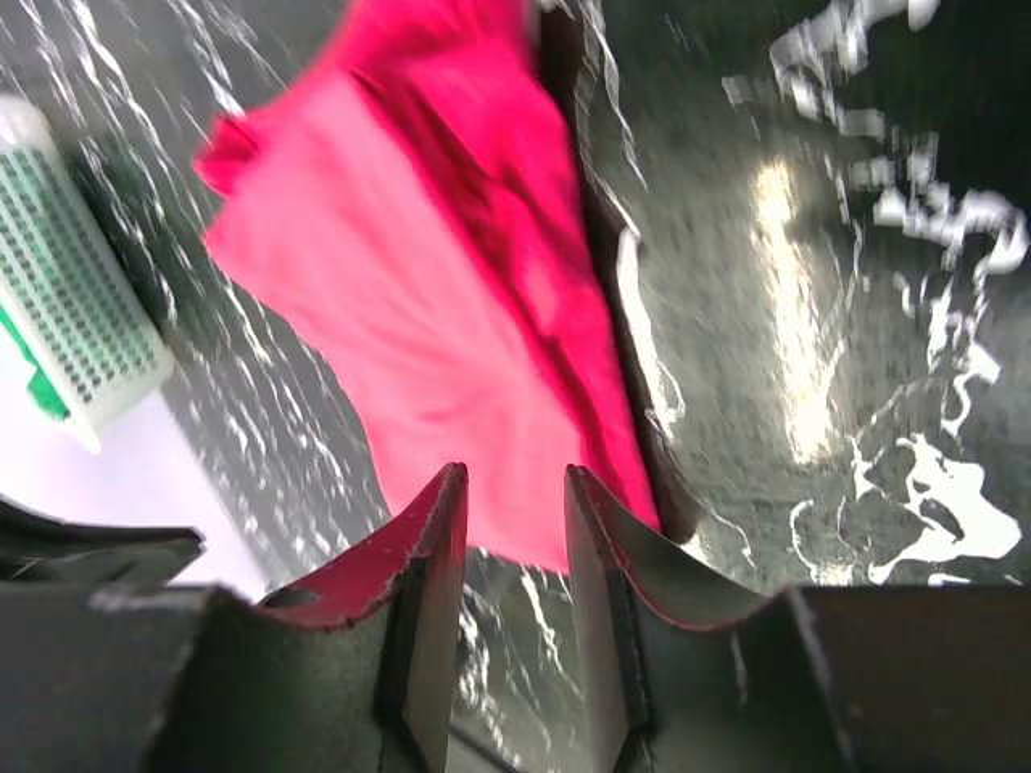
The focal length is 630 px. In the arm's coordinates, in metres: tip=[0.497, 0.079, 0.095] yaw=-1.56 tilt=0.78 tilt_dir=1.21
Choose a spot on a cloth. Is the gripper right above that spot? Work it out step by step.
Cloth: pixel (398, 213)
Where the gripper would land: (698, 338)
Offset right in the picture ~ -0.099 m
Offset up in the picture ~ 0.028 m
Picture right, in the arm's axes = (cos(yaw), sin(yaw)) = (cos(-1.56), sin(-1.56)) = (0.011, -1.000)
Picture up, in the arm's axes = (-sin(yaw), cos(yaw)) = (1.000, 0.011)
Move = offset right * picture right + offset up * picture up = -0.099 * (0.011, -1.000) + 0.028 * (1.000, 0.011) = (0.027, 0.099) m
Target = tip + move = (0.497, 0.079) + (0.027, 0.099) = (0.524, 0.178) m
Distance to move = sqrt(0.027**2 + 0.099**2) = 0.103 m
Lined up (within 0.02 m)? 0.103 >= 0.02, so no
